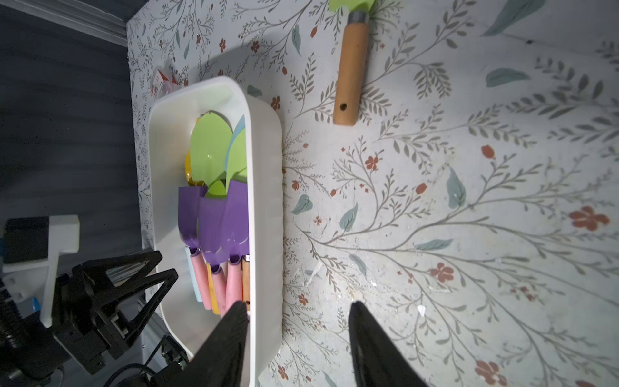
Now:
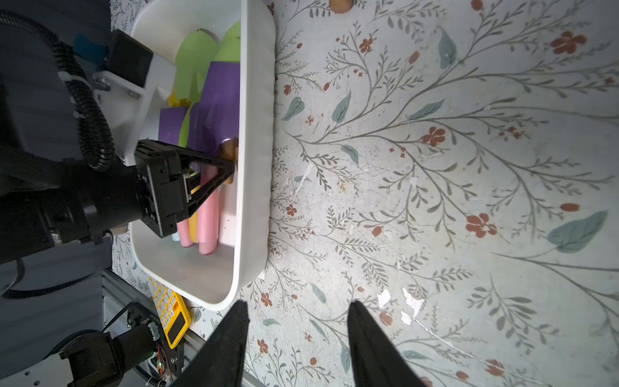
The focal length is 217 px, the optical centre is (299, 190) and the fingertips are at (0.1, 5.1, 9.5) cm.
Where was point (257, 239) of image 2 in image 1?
[271, 331]
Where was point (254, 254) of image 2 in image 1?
[268, 344]
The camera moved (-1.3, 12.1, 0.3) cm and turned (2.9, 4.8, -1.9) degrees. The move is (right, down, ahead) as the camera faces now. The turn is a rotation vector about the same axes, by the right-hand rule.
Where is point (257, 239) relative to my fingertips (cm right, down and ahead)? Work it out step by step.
In image 1: (271, 331)
Lens distortion: small
Corrected for the turn = (271, 331) rotated by (-2.9, -4.8, 1.9) degrees = (246, 348)
Parallax in y = 348 - 239 = 109 px
Pixels from centre = 348 - 190 = 158 px
Depth = (focal length * move down - pixels from centre * move ahead) / parallax = (217 * 12.1 - 158 * 0.3) / 109 = (2625.7 - 47.4) / 109 = 2578.3 / 109 = 23.7 cm
Right of the camera ~ -4.6 cm
Down from the camera ~ 5.0 cm
Offset = (right, down, depth) - fingertips = (-4.6, 5.0, 23.7) - (0.1, 5.1, 9.5) = (-4.7, -0.1, 14.2) cm
Between the fingers? no
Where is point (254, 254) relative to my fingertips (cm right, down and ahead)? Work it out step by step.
In image 1: (268, 344)
Lens distortion: small
Corrected for the turn = (268, 344) rotated by (-2.9, -4.8, 1.9) degrees = (242, 363)
Parallax in y = 363 - 254 = 109 px
Pixels from centre = 363 - 190 = 173 px
Depth = (focal length * move down - pixels from centre * move ahead) / parallax = (217 * 12.1 - 173 * 0.3) / 109 = (2625.7 - 51.9) / 109 = 2573.8 / 109 = 23.6 cm
Right of the camera ~ -5.0 cm
Down from the camera ~ 6.6 cm
Offset = (right, down, depth) - fingertips = (-5.0, 6.6, 23.6) - (0.1, 5.1, 9.5) = (-5.1, 1.5, 14.1) cm
Between the fingers? no
